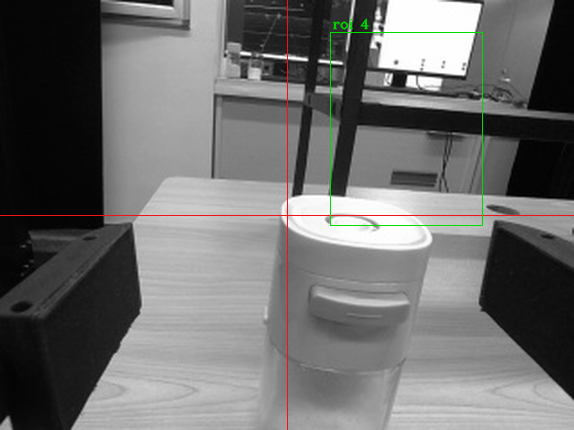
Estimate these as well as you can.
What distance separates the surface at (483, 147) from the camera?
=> ~184.8 centimeters
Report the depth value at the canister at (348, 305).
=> ~12.8 centimeters
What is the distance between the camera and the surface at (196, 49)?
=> ~154.8 centimeters
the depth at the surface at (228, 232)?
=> ~42.7 centimeters
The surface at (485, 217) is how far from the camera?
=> ~59.3 centimeters
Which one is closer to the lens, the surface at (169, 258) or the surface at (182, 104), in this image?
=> the surface at (169, 258)
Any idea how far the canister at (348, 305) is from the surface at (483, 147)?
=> ~196.6 centimeters
